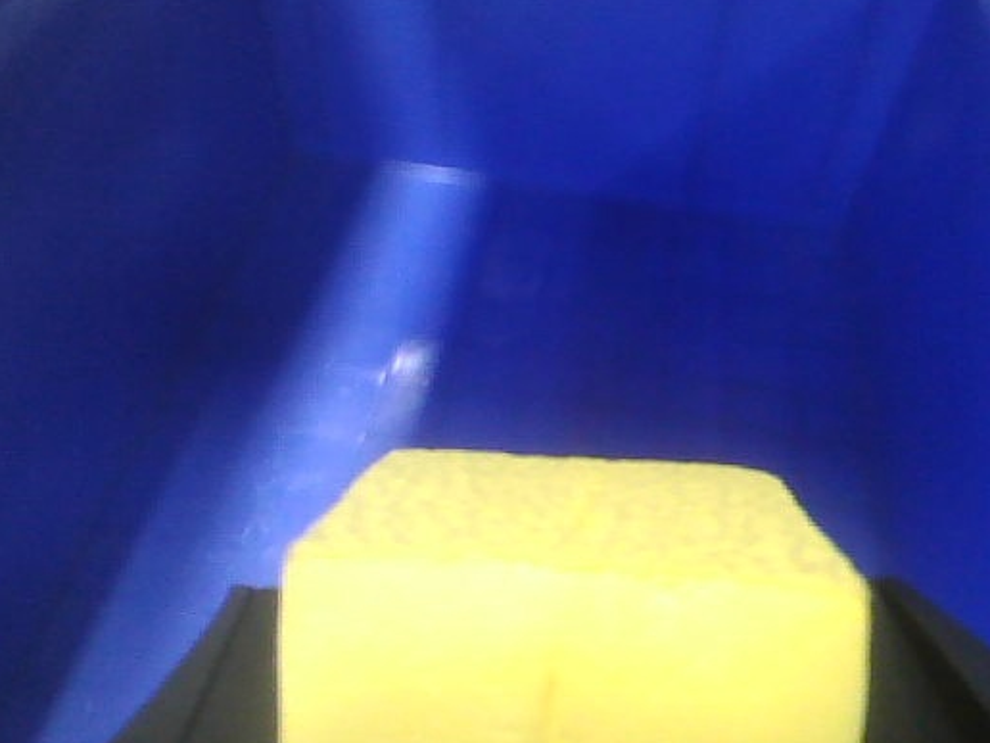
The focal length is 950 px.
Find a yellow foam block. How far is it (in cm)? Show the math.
Pixel: (561, 669)
Endpoints: (281, 666), (866, 666)
Size in the image = 866 - 281 = 585 px
Actual size ≈ 5.0 cm
Distance = focal length × actual size / size in the image = 950 × 5.0 / 585 = 8.1 cm
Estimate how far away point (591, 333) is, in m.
0.464
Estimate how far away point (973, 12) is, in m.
0.378
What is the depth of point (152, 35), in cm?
36.8
